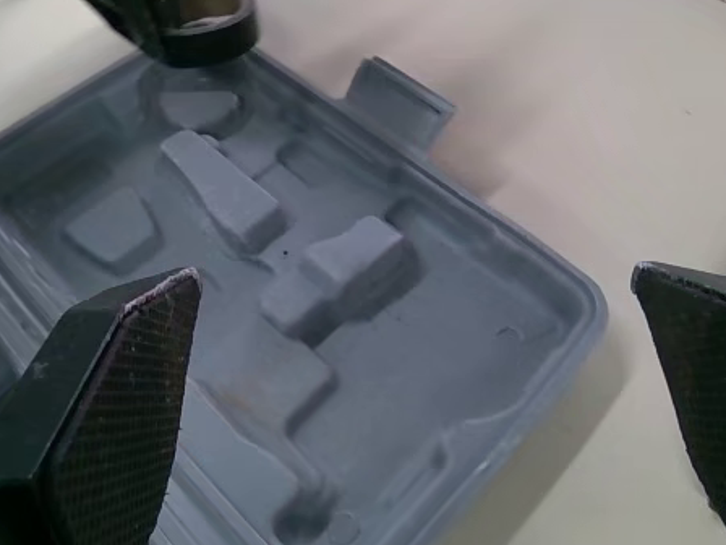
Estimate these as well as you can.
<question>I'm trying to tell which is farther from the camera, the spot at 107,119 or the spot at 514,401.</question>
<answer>the spot at 107,119</answer>
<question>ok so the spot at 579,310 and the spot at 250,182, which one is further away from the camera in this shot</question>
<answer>the spot at 250,182</answer>
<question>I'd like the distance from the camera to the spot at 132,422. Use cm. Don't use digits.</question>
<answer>seven centimetres</answer>
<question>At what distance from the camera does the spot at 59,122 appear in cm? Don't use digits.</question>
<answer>twenty-three centimetres</answer>
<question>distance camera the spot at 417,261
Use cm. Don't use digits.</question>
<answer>twenty-one centimetres</answer>
